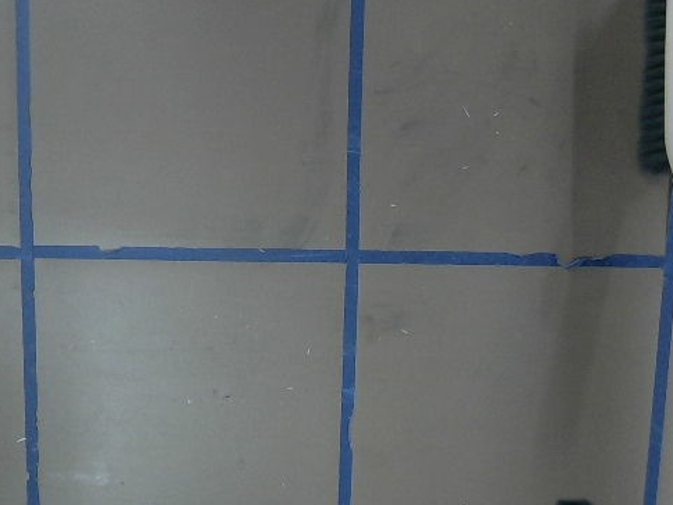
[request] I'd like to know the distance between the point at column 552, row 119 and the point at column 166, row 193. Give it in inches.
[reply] 11.3
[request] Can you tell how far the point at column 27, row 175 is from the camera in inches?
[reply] 18.5
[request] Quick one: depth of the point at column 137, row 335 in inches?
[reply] 19.0
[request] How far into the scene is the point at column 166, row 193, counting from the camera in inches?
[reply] 18.8
